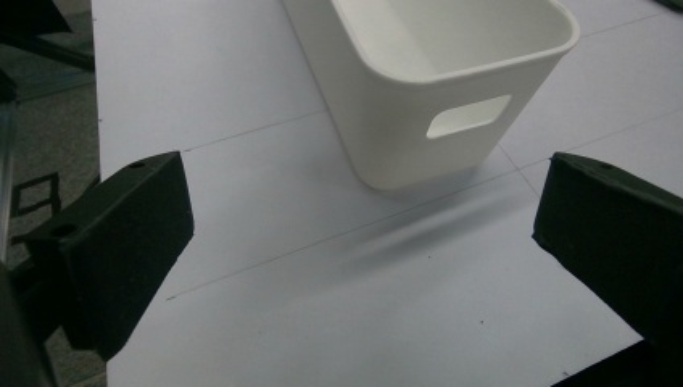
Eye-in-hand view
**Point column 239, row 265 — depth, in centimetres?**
Depth: 19.3cm.

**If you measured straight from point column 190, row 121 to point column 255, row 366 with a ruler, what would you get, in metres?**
I get 0.167m.

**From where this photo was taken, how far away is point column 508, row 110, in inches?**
6.7in from the camera.

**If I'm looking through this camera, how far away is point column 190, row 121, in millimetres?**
I'd say 244mm.

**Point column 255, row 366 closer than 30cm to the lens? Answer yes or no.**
yes

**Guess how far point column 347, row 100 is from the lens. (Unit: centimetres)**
Looks like 18.4cm.

